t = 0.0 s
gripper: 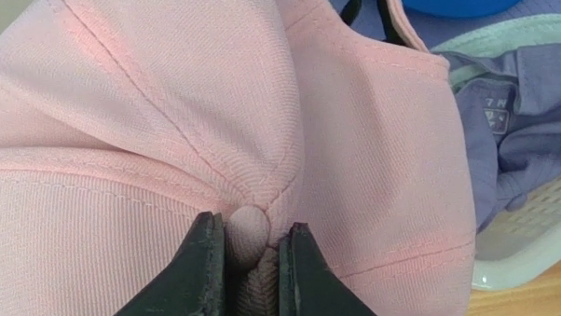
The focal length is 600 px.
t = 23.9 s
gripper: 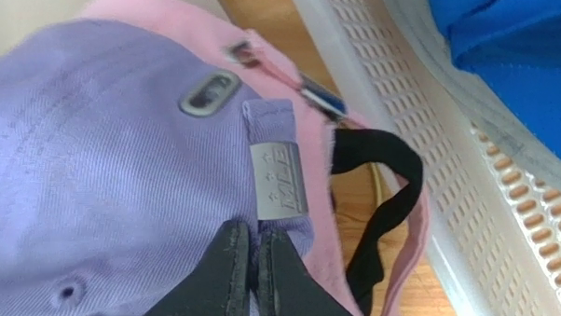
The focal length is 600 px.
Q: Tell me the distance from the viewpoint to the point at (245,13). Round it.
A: Approx. 0.39 meters
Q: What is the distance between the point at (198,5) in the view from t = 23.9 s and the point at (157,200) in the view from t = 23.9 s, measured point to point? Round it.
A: Approx. 0.27 meters
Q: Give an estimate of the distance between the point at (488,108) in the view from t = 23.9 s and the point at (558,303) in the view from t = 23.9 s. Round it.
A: Approx. 0.13 meters
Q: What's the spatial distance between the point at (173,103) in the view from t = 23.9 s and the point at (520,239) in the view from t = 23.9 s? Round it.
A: Approx. 0.27 meters
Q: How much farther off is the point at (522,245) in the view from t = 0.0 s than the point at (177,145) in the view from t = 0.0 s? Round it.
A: Approx. 0.17 meters
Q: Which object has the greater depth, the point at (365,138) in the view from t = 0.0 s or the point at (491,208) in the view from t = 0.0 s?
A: The point at (491,208) in the view from t = 0.0 s
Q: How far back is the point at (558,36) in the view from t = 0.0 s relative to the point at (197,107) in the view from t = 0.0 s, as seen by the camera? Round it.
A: Approx. 0.23 meters
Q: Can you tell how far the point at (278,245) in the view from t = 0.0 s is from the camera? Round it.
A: Approx. 0.13 meters
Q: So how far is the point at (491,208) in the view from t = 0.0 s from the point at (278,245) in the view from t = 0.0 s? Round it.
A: Approx. 0.23 meters
